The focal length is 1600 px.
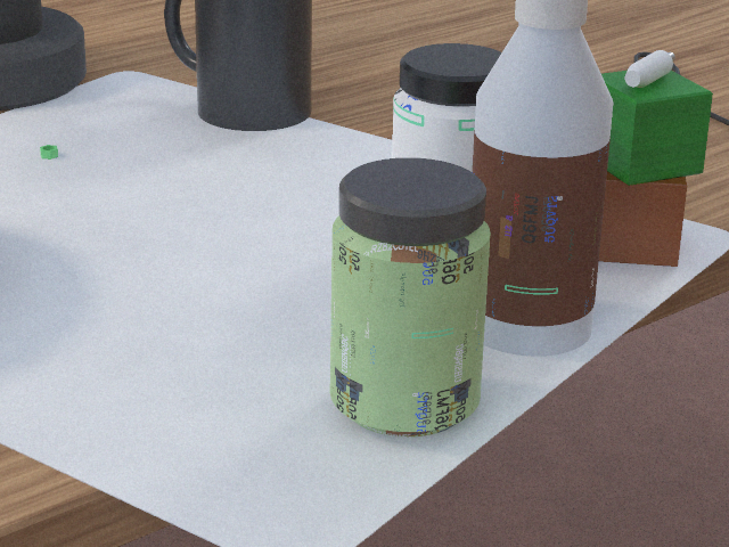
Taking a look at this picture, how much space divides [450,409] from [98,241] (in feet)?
0.828

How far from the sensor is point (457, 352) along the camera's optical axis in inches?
24.98

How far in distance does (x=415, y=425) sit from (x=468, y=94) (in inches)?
7.57

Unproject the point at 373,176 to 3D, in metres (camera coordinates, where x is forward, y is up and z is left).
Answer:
(0.636, 0.039, -0.003)

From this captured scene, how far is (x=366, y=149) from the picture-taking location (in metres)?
0.939

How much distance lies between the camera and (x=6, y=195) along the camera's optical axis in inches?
34.14

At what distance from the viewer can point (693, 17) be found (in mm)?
1197

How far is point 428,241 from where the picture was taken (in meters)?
0.610

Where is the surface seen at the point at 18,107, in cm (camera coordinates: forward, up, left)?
(99.1, 10.3, 21.5)

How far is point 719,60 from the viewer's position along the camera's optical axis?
43.47 inches

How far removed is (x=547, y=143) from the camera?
671 millimetres

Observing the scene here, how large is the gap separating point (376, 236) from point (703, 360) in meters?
2.141

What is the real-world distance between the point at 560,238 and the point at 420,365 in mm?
101

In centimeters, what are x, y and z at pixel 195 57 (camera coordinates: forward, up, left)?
(100.6, 13.6, 10.7)

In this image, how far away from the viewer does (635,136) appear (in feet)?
2.522

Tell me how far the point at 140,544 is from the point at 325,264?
1450 millimetres

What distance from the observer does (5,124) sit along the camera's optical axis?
0.965 m
